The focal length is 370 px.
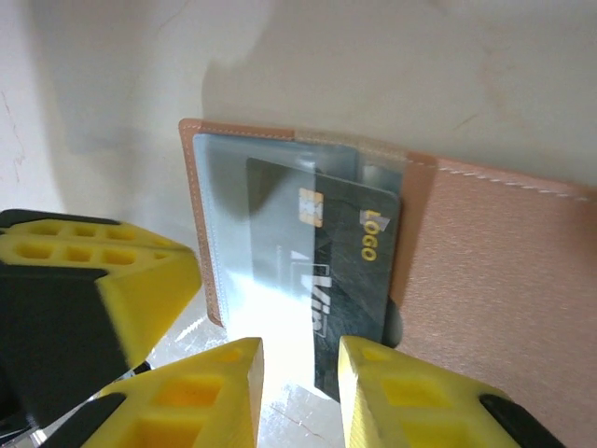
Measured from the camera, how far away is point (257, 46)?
0.12 meters

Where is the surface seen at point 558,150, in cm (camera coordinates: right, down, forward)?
(5.5, -1.5, 7.6)

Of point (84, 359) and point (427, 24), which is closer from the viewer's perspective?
point (427, 24)

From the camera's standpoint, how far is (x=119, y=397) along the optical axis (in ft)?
0.20

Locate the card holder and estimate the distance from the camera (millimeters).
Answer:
(504,271), 92 millimeters

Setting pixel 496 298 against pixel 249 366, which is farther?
pixel 496 298

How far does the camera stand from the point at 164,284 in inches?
4.93

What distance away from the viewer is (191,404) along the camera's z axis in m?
0.07

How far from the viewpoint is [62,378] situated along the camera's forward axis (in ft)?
0.36

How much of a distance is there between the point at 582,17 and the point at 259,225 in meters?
0.10

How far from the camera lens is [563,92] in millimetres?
72

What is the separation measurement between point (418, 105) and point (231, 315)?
0.392 ft

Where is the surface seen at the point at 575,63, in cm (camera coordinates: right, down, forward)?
(5.4, -3.1, 7.0)

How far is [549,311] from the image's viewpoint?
0.09 m

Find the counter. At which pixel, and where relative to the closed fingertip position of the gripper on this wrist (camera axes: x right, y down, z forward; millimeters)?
[420,65], offset (29, -72, -6)

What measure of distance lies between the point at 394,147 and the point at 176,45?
99 mm

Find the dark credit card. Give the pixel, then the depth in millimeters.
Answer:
[345,271], 111 millimeters

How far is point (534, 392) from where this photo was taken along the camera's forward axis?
95mm

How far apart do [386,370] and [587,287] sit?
1.97 inches

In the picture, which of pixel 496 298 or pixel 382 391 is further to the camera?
pixel 496 298
